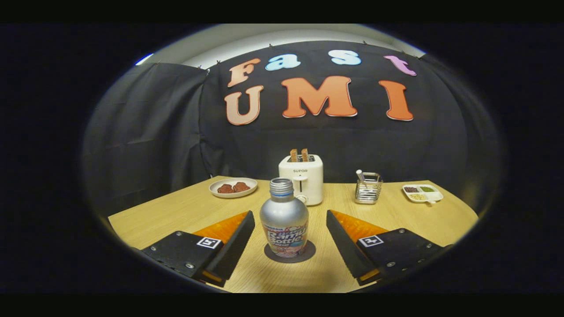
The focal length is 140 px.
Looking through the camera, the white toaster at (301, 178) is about 0.383 m away.
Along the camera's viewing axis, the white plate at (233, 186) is 0.611 m out.
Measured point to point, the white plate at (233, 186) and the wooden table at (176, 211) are 0.292 m apart.
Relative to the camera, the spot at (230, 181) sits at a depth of 0.687 m.
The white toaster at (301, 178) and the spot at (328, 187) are 0.250 m apart.
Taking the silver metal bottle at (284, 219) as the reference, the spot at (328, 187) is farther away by 0.415 m.
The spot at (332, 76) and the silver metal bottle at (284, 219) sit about 0.752 m from each other.
